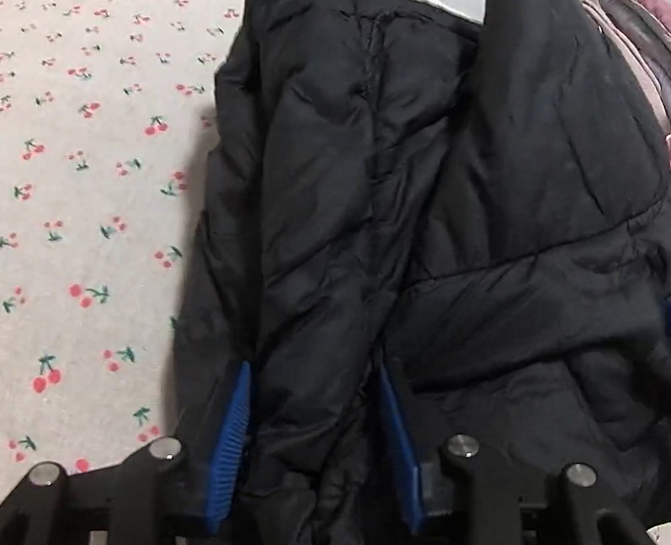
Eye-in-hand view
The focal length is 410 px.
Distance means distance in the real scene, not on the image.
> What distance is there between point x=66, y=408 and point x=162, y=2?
~24.7 cm
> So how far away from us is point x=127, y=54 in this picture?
I'd estimate 17.9 cm.
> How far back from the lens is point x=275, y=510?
About 9.2 cm.
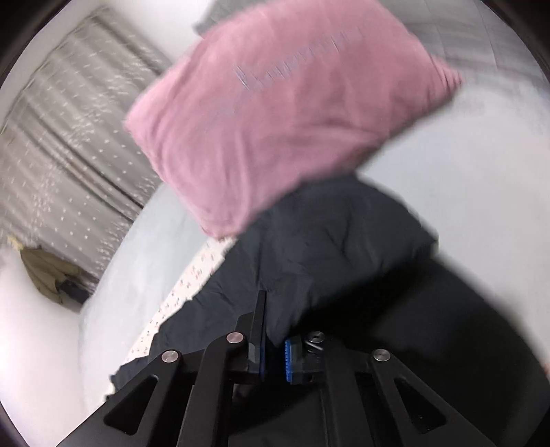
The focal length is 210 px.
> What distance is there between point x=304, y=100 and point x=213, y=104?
~13.2 cm
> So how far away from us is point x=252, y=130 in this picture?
I'd estimate 26.3 cm.
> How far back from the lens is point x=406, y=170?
About 23.2 cm.
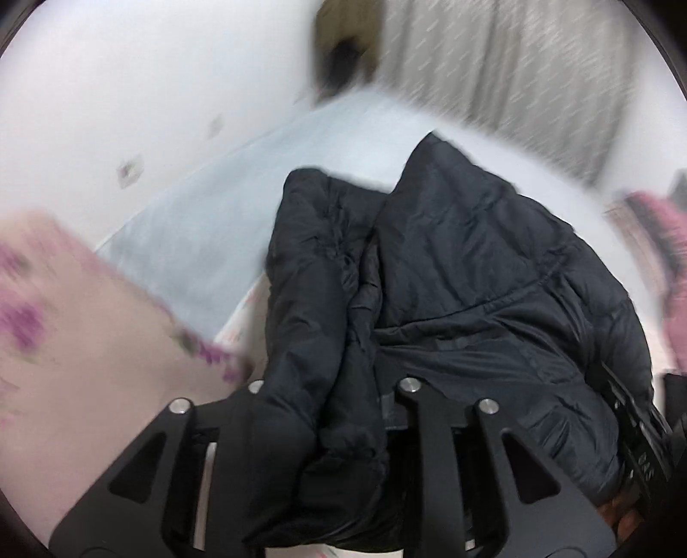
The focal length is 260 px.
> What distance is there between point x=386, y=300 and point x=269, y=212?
~14.5 cm
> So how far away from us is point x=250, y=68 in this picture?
I'd estimate 99.1 cm.
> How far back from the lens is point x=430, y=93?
About 159.0 cm.
